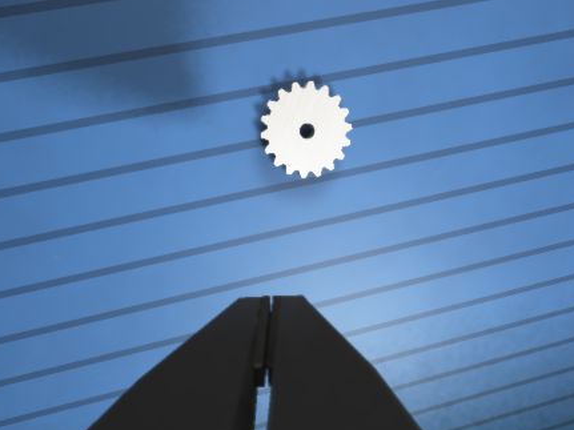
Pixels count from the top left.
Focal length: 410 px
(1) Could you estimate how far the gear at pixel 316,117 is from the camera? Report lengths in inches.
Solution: 7.7 inches
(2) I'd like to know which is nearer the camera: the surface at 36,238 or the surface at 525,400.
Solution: the surface at 36,238
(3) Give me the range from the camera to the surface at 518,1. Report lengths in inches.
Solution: 8.1 inches
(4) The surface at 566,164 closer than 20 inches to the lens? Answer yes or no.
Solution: yes
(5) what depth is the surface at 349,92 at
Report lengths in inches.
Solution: 8.0 inches
